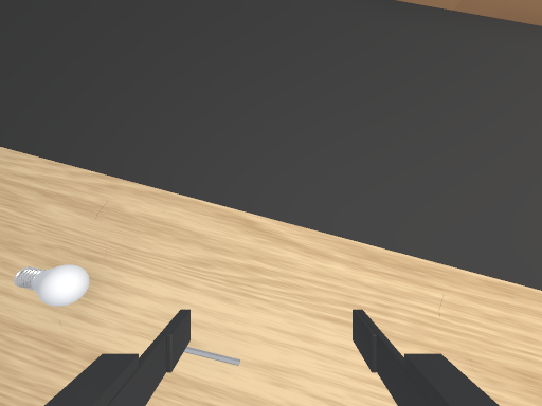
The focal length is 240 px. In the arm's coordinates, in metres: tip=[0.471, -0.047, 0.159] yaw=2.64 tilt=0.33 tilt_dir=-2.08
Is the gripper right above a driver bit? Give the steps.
Driver bit: at (212, 355)
Spot straight below the gripper: (271, 310)
Gap right in the image ≈ -0.049 m
Gap up in the image ≈ -0.034 m
Image right, in the arm's axes = (cos(yaw), sin(yaw)) = (cos(2.64), sin(2.64)) = (-0.877, 0.481)
Image up, in the arm's axes = (-sin(yaw), cos(yaw)) = (-0.481, -0.877)
Move = gap right * image right + gap up * image up = -0.049 * (-0.877, 0.481) + (-0.034) * (-0.481, -0.877) = (0.059, 0.006) m
New position = tip + move = (0.471, -0.047) + (0.059, 0.006) = (0.530, -0.041) m
Distance to move = sqrt(0.059^2 + 0.006^2) = 0.059 m
Lined up (within 0.02 m)? 0.059 >= 0.02, so no
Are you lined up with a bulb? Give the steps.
Bulb: at (55, 283)
Spot straight below the gripper: (271, 310)
Gap right in the image ≈ -0.170 m
Gap up in the image ≈ 0.023 m
Image right, in the arm's axes = (cos(yaw), sin(yaw)) = (cos(2.64), sin(2.64)) = (-0.877, 0.481)
Image up, in the arm's axes = (-sin(yaw), cos(yaw)) = (-0.481, -0.877)
Move = gap right * image right + gap up * image up = -0.170 * (-0.877, 0.481) + 0.023 * (-0.481, -0.877) = (0.138, -0.102) m
New position = tip + move = (0.471, -0.047) + (0.138, -0.102) = (0.609, -0.149) m
Distance to move = sqrt(0.138^2 + (-0.102)^2) = 0.172 m
Lined up (within 0.02 m)? 0.172 >= 0.02, so no
